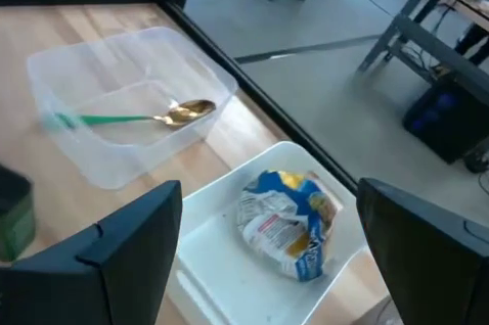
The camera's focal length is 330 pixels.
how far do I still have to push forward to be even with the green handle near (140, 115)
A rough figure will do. Approximately 32 centimeters.
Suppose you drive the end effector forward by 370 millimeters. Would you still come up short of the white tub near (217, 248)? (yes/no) no
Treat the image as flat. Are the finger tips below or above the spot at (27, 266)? In the image, the finger tips are above the spot at (27, 266).
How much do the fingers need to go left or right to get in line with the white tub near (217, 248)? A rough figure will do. Close to 4 centimeters to the left.
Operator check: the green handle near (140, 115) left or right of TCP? I'd say left.
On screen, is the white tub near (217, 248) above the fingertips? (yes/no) No.
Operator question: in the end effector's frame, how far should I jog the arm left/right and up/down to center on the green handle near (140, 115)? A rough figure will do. It's 15 centimeters to the left and 6 centimeters down in the gripper's frame.
